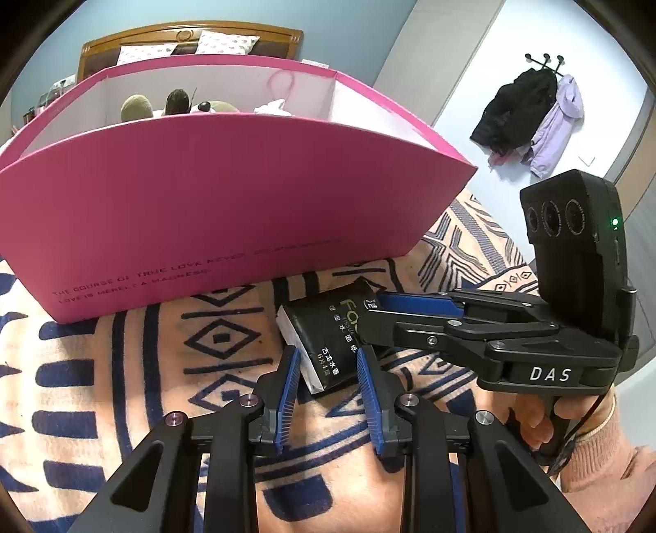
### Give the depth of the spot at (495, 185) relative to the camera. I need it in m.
Maybe 1.221m.

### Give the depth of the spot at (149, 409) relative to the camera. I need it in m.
Maybe 0.093m.

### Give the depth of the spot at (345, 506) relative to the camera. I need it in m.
Maybe 0.096m.

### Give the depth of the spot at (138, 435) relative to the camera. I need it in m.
Maybe 0.082m.

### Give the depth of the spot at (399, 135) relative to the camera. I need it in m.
Maybe 0.203m.

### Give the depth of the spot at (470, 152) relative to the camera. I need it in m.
Maybe 1.301m.

